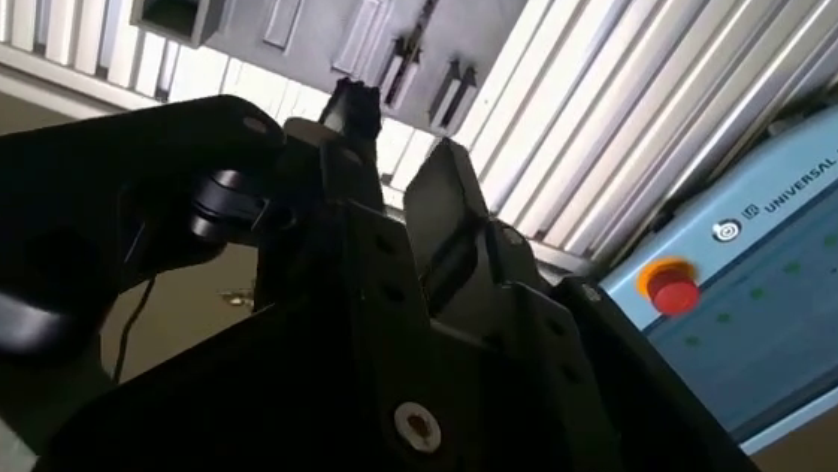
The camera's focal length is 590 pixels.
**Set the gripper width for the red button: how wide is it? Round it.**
3 centimetres

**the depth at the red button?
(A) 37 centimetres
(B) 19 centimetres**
A

